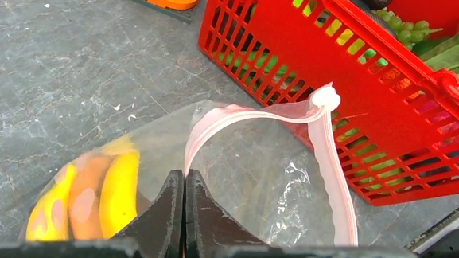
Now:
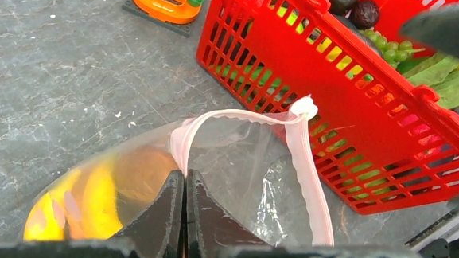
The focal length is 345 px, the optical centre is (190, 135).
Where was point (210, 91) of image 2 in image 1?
[213, 80]
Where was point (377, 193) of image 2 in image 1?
[391, 184]
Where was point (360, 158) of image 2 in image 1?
[374, 148]
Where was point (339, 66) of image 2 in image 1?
[350, 50]
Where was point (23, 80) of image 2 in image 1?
[17, 74]
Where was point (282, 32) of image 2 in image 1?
[287, 14]
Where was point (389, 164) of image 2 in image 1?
[405, 154]
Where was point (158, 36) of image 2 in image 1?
[158, 23]
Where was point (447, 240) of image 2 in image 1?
out of view
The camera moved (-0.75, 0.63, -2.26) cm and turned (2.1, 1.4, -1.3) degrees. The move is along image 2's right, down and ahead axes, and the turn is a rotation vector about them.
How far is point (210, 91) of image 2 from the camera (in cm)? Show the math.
Same point in image 1: (213, 80)
Lens distortion: small
Without the rotation = (213, 80) rotated by (-2.1, -1.4, 1.3) degrees = (206, 93)
Shift in x = 206 − 210 = -4 px, too small to triangulate
Depth ≈ 57.5 cm
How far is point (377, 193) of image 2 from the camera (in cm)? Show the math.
Same point in image 1: (391, 184)
Lens distortion: small
Without the rotation = (391, 184) rotated by (-2.1, -1.4, 1.3) degrees = (380, 201)
Shift in y = 201 − 193 = 8 px, too small to triangulate
Depth ≈ 48.6 cm
